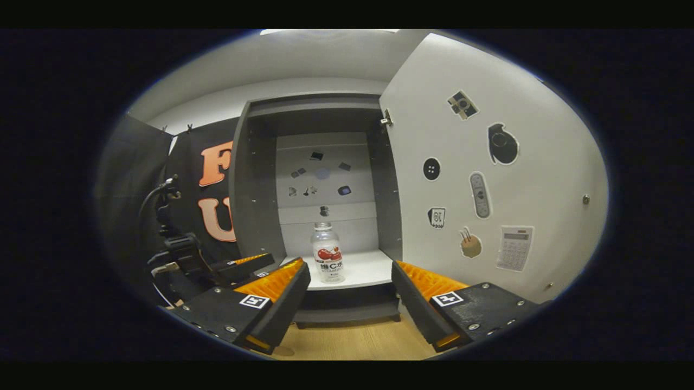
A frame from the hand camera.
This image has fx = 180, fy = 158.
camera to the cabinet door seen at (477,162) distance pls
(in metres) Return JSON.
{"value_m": 0.144}
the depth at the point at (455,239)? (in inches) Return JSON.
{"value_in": 7.7}
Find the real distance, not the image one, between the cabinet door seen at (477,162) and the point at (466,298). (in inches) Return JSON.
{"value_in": 6.1}
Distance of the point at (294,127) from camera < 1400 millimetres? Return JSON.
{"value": true}
